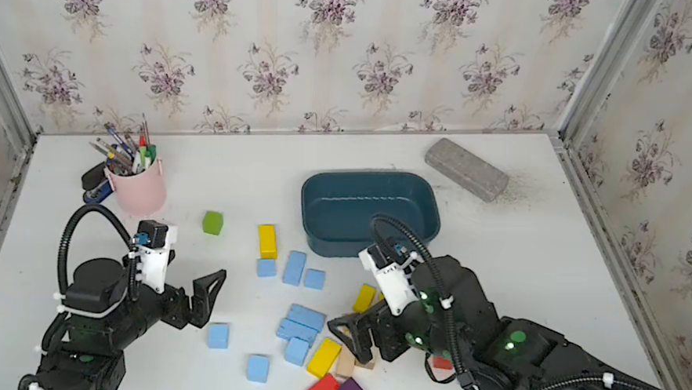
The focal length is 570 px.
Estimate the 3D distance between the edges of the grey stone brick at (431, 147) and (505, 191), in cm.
16.5
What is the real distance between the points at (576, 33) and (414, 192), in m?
0.440
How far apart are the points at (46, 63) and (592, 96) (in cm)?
110.5
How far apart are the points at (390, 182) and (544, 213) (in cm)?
31.4
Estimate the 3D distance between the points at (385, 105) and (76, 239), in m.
0.776
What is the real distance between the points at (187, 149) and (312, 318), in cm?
47.9
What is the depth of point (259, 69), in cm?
115.4
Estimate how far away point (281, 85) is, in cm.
118.3
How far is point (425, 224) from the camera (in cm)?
107.0
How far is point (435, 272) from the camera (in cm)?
58.5
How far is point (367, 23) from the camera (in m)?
1.087
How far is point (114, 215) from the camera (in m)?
0.696
